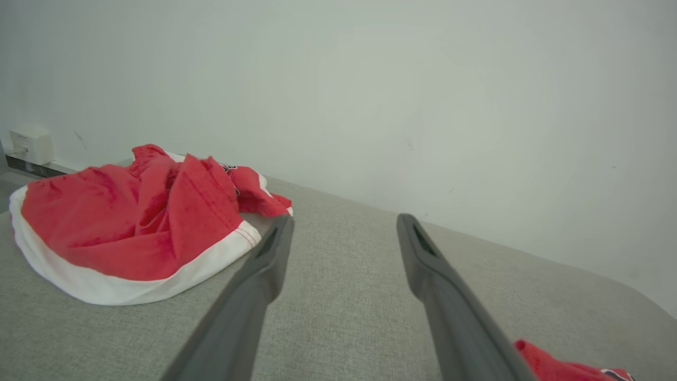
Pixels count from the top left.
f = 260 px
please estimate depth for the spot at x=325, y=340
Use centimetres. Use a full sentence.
The distance between the lens and the spot at x=325, y=340 is 20.3 cm.
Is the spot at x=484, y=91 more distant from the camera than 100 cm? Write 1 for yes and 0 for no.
0
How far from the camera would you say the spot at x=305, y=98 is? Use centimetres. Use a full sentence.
The camera sees the spot at x=305, y=98 at a depth of 62.1 cm.
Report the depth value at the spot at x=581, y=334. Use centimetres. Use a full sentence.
In camera coordinates, the spot at x=581, y=334 has a depth of 29.5 cm.
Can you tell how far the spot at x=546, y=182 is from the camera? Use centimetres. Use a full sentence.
Relative to the camera, the spot at x=546, y=182 sits at a depth of 67.7 cm.
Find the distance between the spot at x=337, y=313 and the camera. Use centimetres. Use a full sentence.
Seen from the camera, the spot at x=337, y=313 lies at a depth of 22.6 cm.
